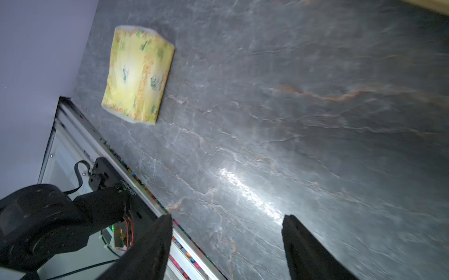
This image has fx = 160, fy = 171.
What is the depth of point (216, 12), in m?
0.221
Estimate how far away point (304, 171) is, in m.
0.179
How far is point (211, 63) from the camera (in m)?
0.224
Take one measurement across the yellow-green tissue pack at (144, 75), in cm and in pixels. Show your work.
Real span ≈ 9.7 cm
Opposite edges: (109, 69), (166, 80)
Apparent span = √((166 − 109)² + (80 − 69)²) = 58 px
